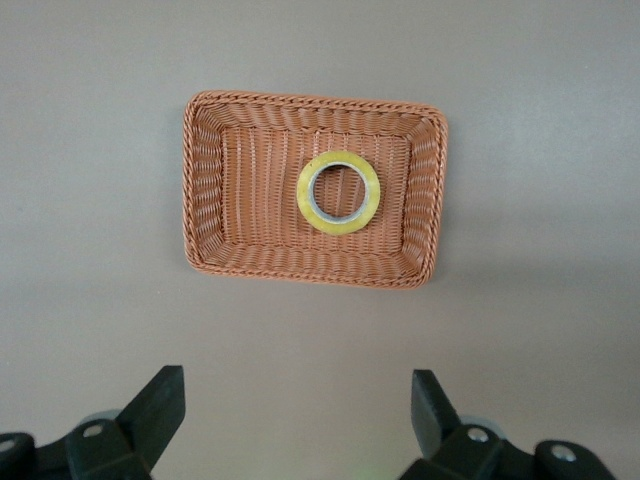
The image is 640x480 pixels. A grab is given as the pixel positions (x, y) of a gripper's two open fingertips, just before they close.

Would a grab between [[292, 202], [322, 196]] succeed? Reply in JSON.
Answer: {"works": true}

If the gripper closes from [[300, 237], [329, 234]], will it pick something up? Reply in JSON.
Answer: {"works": false, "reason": "finger_hits_object"}

